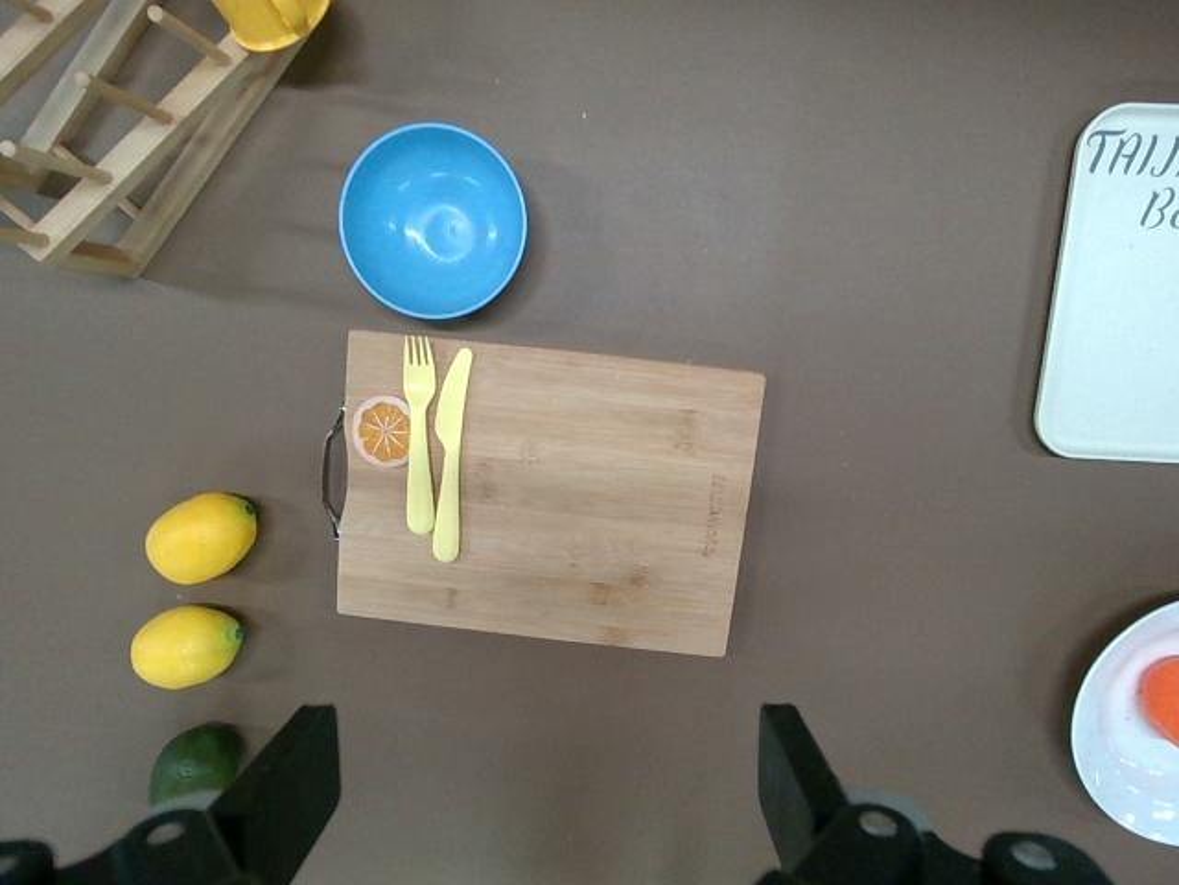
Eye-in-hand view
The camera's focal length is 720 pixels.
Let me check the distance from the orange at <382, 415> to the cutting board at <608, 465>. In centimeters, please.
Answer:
About 18.4 centimeters apart.
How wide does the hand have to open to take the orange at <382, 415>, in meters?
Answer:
roughly 0.045 meters
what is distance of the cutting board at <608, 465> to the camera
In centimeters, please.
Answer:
About 57.0 centimeters.
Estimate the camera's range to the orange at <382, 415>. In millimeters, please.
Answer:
The camera is 566 millimeters from the orange at <382, 415>.
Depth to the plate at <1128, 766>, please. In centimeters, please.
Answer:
Looks like 61.1 centimeters.
